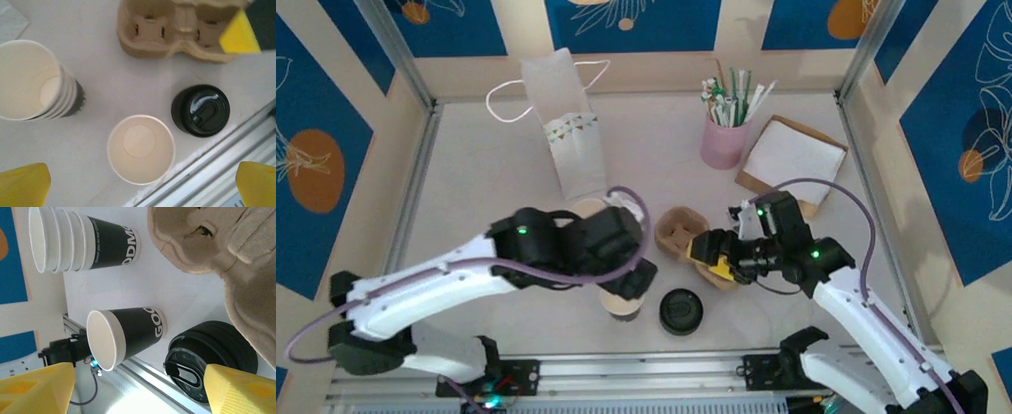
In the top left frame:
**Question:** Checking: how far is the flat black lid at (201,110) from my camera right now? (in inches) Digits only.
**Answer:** 11.6

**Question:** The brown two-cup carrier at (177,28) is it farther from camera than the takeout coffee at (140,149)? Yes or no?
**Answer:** No.

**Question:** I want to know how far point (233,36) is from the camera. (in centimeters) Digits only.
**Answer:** 15.5

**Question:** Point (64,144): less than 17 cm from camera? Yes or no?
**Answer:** No.

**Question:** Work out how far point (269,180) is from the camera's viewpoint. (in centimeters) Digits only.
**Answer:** 7.1

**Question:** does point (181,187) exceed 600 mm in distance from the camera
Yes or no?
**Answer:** No.

